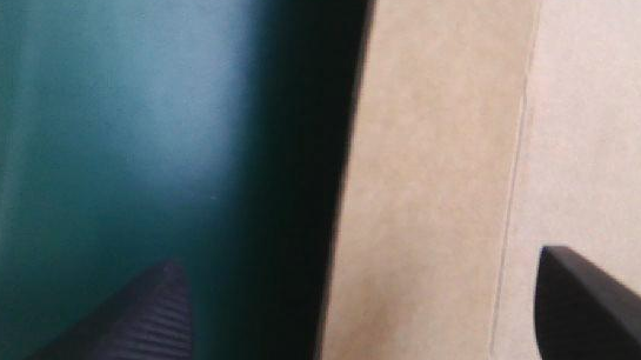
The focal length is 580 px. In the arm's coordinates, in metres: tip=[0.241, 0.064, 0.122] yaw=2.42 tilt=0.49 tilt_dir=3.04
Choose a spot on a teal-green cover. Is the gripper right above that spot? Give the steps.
Teal-green cover: at (127, 101)
Going straight down, the gripper lands at: (356, 289)
Offset right in the picture ≈ -0.040 m
Offset up in the picture ≈ 0.041 m
Picture right, in the arm's axes = (cos(yaw), sin(yaw)) = (cos(2.42), sin(2.42)) = (-0.751, 0.661)
Picture up, in the arm's axes = (-sin(yaw), cos(yaw)) = (-0.661, -0.751)
Move = offset right * picture right + offset up * picture up = -0.040 * (-0.751, 0.661) + 0.041 * (-0.661, -0.751) = (0.003, -0.057) m
New position = tip + move = (0.241, 0.064) + (0.003, -0.057) = (0.244, 0.007) m
Length of the move = sqrt(0.003^2 + (-0.057)^2) = 0.057 m
Lined up (within 0.02 m)? 0.057 >= 0.02, so no
